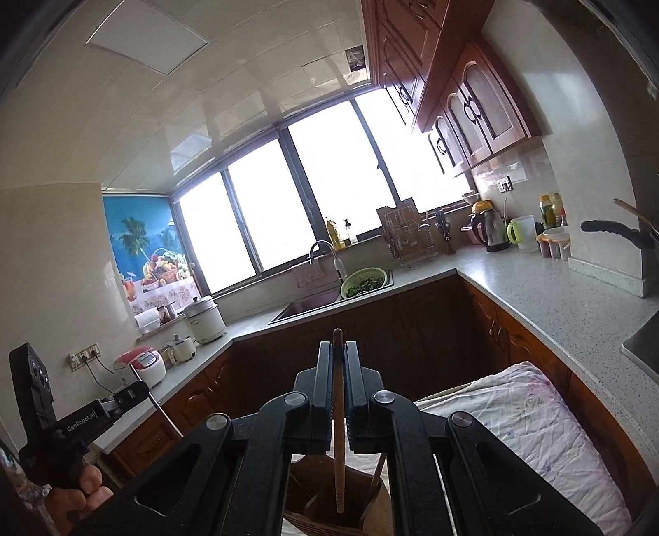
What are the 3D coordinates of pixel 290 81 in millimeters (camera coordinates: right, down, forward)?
(-308, -1397, 1335)

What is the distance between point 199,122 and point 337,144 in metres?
1.131

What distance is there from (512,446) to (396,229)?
147.1 cm

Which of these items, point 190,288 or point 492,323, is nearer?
point 492,323

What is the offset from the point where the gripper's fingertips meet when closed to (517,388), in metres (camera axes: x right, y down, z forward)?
(0.371, 0.178, 0.256)

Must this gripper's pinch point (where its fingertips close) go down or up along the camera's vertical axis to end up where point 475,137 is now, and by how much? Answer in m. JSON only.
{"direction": "up", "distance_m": 0.713}

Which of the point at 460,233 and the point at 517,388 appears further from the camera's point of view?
the point at 460,233

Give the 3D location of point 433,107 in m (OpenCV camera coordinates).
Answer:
(0.566, -1.008, 1.121)

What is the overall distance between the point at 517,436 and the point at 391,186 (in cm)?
189.6

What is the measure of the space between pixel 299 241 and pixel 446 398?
185.7 cm

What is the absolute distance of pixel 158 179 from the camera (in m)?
1.800

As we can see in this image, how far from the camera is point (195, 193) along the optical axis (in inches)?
86.96

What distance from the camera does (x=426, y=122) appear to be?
4.497ft

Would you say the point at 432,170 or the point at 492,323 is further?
the point at 432,170

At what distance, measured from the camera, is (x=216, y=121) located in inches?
57.02

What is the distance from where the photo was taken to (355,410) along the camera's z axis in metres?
0.073

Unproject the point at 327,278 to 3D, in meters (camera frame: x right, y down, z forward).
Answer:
(-0.054, -0.038, 1.912)

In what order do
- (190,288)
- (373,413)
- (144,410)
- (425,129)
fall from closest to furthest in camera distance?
(373,413) < (144,410) < (425,129) < (190,288)

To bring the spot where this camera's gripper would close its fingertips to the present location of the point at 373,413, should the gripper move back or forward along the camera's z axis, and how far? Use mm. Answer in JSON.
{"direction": "back", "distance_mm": 58}

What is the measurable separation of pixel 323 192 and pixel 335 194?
0.109 m

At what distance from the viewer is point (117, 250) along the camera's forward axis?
56.49 inches

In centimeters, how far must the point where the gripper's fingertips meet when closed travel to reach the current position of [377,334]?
128.5

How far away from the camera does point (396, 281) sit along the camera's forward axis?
1.410 m

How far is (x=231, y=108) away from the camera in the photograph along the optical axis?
1.384 m

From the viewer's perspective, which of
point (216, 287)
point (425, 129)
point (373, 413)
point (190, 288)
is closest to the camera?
point (373, 413)

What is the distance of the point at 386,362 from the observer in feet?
4.593

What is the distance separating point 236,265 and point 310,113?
1.553m
